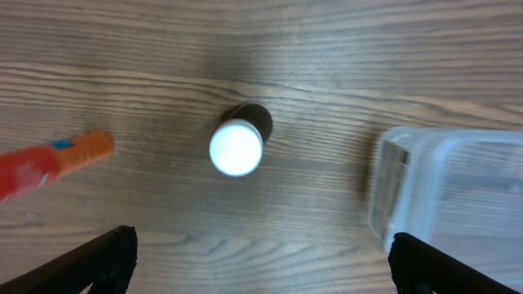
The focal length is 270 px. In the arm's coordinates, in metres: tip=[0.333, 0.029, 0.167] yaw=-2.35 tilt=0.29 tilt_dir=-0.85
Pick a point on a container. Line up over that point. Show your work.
Container: at (447, 180)
Going straight down, the gripper lands at: (258, 153)
Gap right in the picture ≈ 0.194 m
Gap up in the picture ≈ -0.028 m
Picture right, in the arm's axes = (cos(yaw), sin(yaw)) = (cos(-2.35), sin(-2.35)) = (-0.703, -0.711)
Picture up, in the arm's axes = (-sin(yaw), cos(yaw)) = (0.711, -0.703)
Move = gap right × picture right + gap up × picture up = 0.194 × (-0.703, -0.711) + (-0.028) × (0.711, -0.703) = (-0.156, -0.118) m
Target = tip + move = (0.333, 0.029) + (-0.156, -0.118) = (0.177, -0.089) m
Length of the move = √((-0.156)² + (-0.118)²) = 0.196 m
Lined up before the move (within 0.02 m)? 0.196 ≥ 0.02, so no
